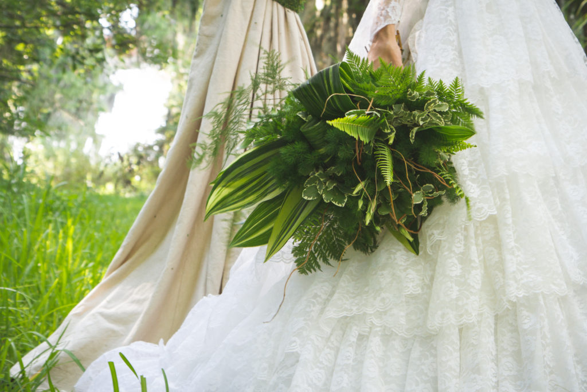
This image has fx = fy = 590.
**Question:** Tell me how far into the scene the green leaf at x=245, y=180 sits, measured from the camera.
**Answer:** roughly 1.106 m

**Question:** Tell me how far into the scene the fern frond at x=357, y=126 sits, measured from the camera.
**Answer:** roughly 0.965 m

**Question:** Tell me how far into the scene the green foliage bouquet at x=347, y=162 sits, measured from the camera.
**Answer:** roughly 1.031 m

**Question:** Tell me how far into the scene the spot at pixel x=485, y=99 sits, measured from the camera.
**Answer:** roughly 1.147 m

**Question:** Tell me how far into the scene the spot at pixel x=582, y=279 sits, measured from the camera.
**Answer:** roughly 1.027 m

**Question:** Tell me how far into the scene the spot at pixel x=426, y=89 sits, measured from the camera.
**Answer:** roughly 1.037 m

